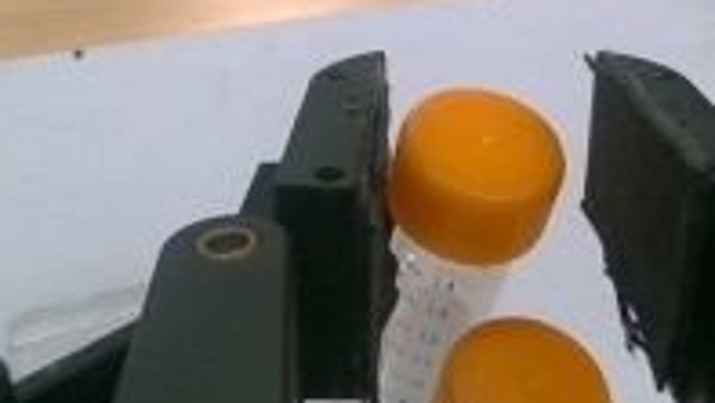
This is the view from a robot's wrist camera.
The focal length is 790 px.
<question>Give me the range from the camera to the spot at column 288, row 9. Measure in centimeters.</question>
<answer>39.5 cm</answer>
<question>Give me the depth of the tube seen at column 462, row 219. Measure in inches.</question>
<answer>3.7 in</answer>
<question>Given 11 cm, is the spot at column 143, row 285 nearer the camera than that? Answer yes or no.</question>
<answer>no</answer>
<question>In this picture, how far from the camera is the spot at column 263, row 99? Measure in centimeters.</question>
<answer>31.6 cm</answer>
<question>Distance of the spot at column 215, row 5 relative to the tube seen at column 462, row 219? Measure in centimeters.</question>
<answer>32.6 cm</answer>
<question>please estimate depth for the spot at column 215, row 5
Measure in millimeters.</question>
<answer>393 mm</answer>
